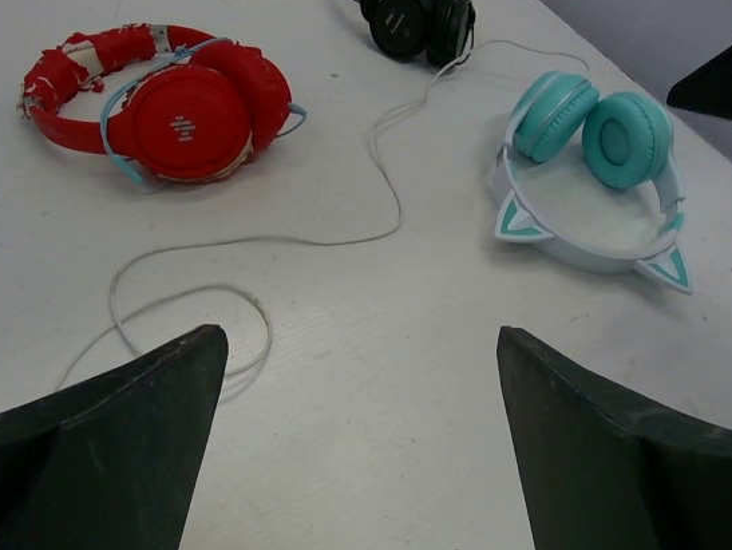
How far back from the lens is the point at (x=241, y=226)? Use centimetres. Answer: 39.1cm
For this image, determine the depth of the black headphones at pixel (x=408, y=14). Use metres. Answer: 0.531m
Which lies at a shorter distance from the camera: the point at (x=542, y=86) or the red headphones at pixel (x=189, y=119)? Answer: the red headphones at pixel (x=189, y=119)
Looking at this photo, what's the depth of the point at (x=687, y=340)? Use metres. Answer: 0.417m
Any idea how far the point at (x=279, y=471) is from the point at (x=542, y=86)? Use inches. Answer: 15.3in
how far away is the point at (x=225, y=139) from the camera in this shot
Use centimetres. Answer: 37.6cm
